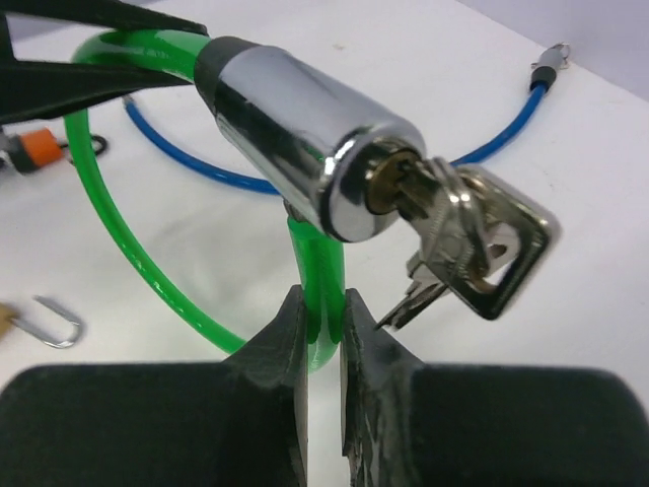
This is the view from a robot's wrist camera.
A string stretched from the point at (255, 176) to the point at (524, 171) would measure 25.1 cm.
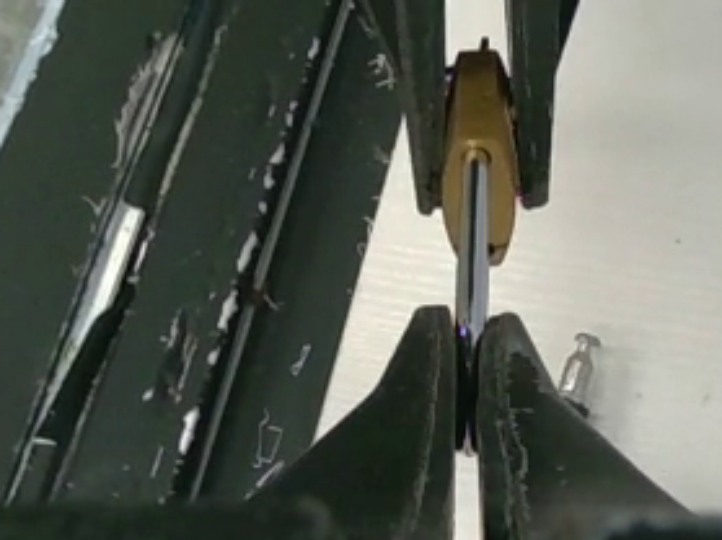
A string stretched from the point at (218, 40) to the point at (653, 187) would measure 19.5 cm.
